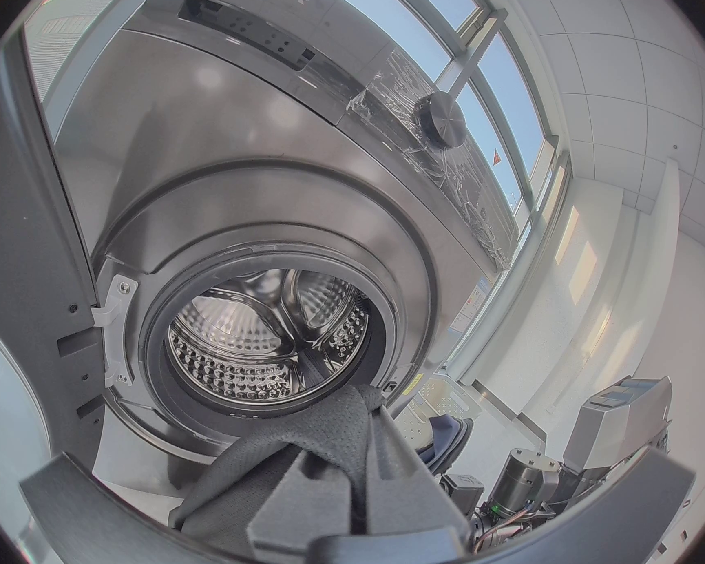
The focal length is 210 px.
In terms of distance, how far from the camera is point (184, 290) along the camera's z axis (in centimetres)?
14.8

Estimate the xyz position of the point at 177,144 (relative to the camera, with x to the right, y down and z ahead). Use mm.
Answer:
(-123, -98, 106)

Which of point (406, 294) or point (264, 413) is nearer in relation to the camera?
point (406, 294)

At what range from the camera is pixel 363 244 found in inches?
8.47

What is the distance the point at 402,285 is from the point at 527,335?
2259 millimetres

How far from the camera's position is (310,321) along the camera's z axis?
0.583 m

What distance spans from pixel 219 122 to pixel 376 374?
0.346 meters

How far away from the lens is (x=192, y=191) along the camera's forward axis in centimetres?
12.8

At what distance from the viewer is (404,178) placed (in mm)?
189

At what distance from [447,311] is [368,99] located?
296 millimetres

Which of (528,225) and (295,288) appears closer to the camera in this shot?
(295,288)

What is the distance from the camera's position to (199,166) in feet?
0.395

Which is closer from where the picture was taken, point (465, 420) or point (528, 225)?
point (465, 420)

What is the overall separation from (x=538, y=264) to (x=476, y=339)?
103.1 centimetres

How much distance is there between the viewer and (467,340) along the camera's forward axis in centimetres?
195.5

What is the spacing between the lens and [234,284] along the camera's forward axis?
17.35 inches

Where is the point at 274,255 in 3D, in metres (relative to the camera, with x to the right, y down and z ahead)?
(-0.066, -0.023, 0.172)
